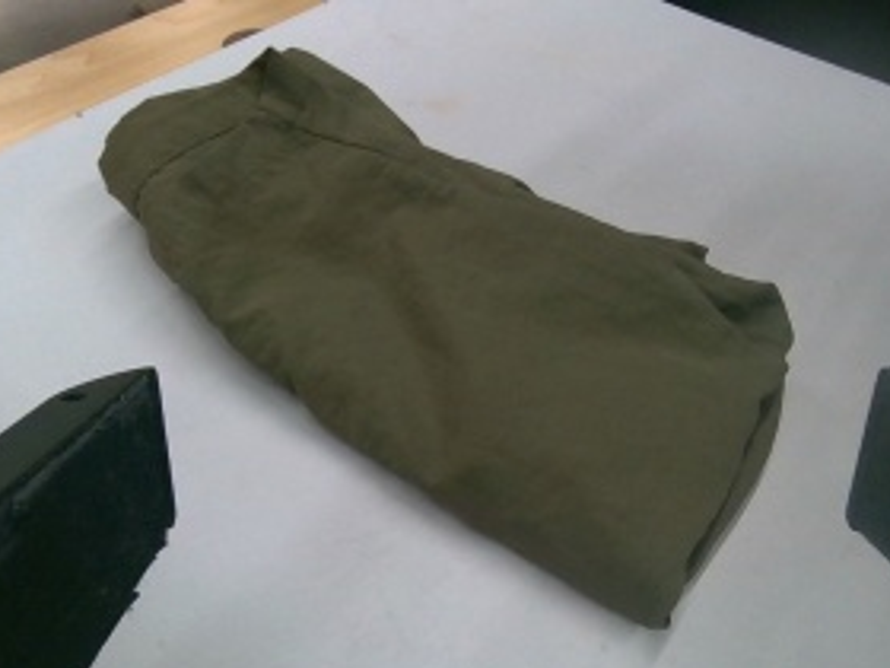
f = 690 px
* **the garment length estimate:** 11.8 in.
